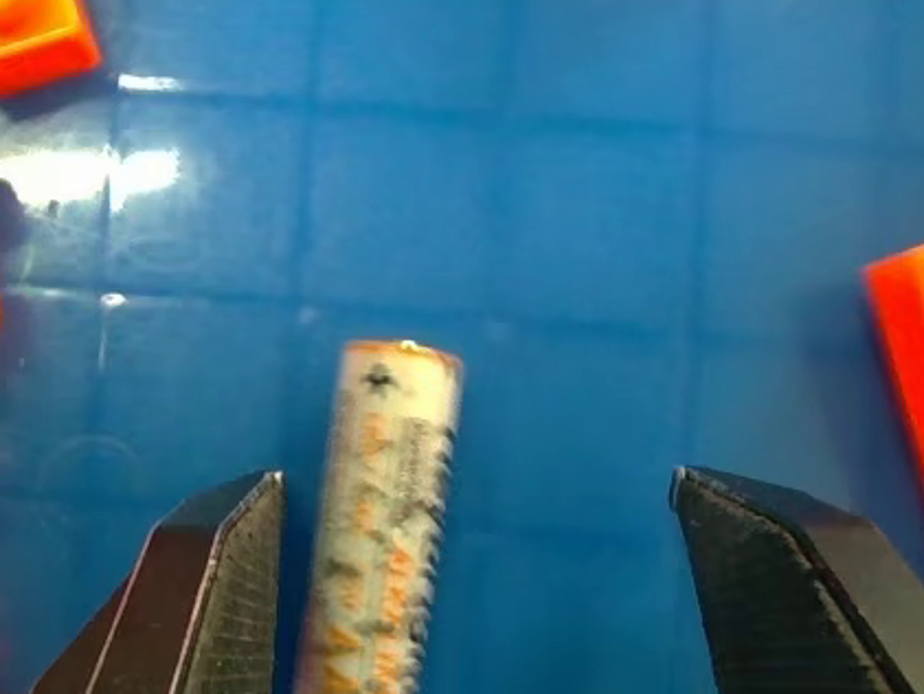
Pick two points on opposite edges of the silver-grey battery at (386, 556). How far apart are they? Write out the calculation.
Actual size ≈ 1.4 cm
Edges: (317, 546), (434, 563)
Size in pixels = √((434 - 317)² + (563 - 546)²) = 118 px
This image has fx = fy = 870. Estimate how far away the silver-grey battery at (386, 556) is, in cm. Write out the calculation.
Depth = focal length × actual size / size in pixels = 870 × 1.4 / 118 = 10.3 cm
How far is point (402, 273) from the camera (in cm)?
11.6
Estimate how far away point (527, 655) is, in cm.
11.1
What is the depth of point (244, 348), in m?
0.114
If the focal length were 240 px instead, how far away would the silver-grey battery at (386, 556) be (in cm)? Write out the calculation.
Depth = focal length × actual size / size in pixels = 240 × 1.4 / 118 = 2.8 cm
